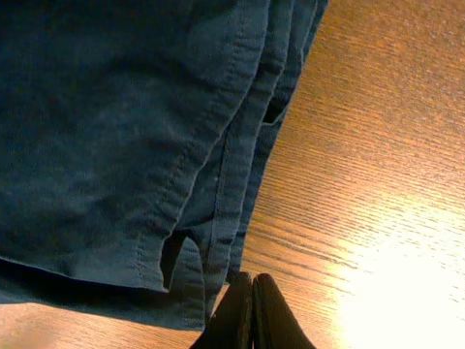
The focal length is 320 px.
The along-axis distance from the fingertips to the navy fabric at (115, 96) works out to 7.1 centimetres.
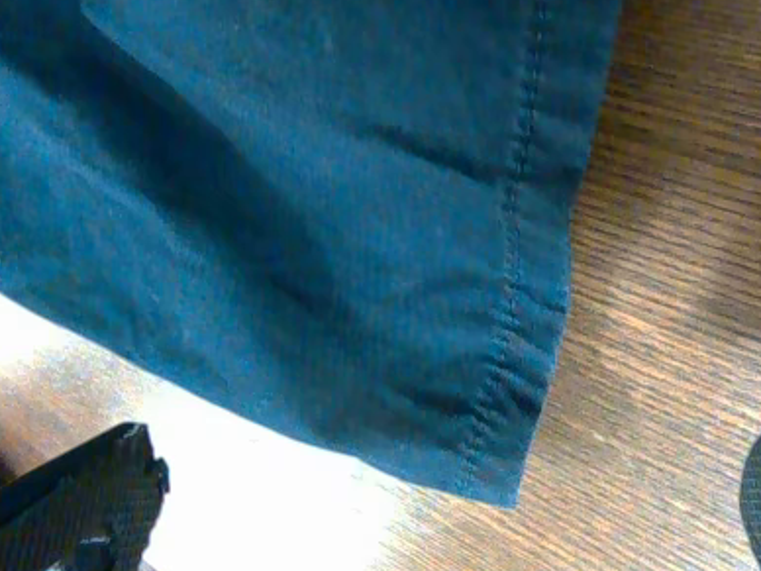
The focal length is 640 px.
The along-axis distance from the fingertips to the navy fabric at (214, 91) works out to 7.1 centimetres.
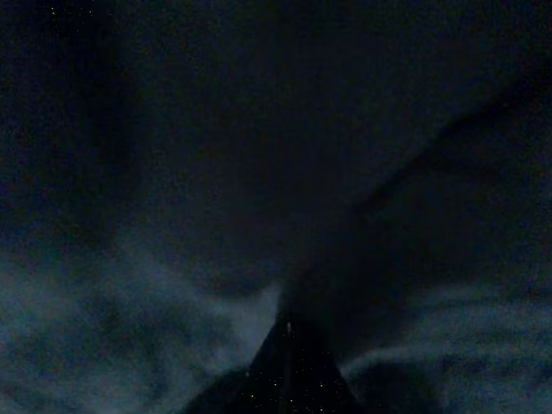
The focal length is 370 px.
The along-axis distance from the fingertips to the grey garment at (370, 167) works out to 2.1 centimetres.
